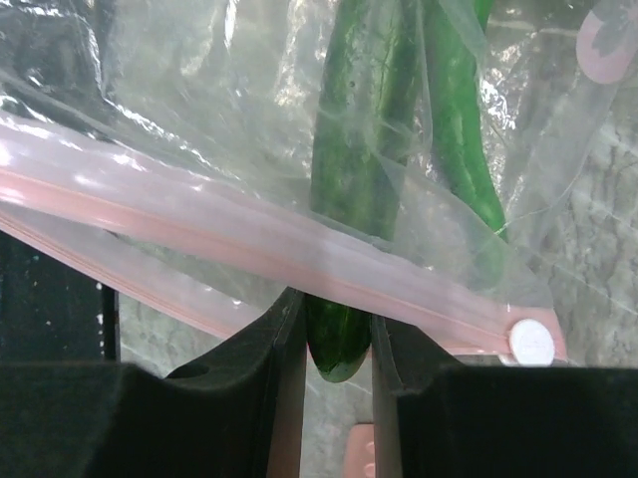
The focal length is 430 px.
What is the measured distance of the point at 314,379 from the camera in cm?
24.8

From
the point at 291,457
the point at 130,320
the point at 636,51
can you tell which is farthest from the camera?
the point at 130,320

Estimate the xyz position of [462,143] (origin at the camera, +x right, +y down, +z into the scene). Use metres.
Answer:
(0.052, -0.035, 0.153)

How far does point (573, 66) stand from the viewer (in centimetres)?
18.1

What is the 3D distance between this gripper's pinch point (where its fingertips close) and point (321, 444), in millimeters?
154

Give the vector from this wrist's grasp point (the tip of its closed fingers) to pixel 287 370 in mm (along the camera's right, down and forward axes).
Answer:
(-15, 11, -52)

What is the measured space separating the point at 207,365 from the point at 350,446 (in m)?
0.18

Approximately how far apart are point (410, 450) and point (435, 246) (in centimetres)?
11.6

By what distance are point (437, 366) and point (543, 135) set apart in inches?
6.22

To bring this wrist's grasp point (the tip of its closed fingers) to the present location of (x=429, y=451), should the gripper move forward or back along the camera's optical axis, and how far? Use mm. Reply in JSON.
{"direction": "back", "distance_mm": 101}

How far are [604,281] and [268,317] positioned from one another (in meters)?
0.18

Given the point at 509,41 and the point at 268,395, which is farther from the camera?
the point at 509,41

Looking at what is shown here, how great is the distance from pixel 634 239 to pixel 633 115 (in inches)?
2.37

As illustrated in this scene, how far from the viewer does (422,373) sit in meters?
0.07

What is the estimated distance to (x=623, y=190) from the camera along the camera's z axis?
0.632 ft

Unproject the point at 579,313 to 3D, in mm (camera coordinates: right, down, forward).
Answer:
(136, 39, 213)

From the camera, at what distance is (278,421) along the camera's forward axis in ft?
0.29

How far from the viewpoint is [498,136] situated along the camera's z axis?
0.20m

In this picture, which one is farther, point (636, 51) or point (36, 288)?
point (36, 288)

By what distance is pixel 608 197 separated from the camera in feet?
0.64

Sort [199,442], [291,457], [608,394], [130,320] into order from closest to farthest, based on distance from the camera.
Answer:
[608,394] < [199,442] < [291,457] < [130,320]

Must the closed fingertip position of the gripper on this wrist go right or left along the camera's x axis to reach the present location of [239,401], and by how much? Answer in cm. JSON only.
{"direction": "left", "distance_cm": 1.9}

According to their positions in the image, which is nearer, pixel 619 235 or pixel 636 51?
pixel 636 51

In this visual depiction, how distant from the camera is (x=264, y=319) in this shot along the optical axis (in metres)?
0.11

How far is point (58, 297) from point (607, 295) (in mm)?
298

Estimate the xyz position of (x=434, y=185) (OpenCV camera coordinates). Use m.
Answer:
(0.043, -0.020, 0.158)

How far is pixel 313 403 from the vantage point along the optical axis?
0.25 m
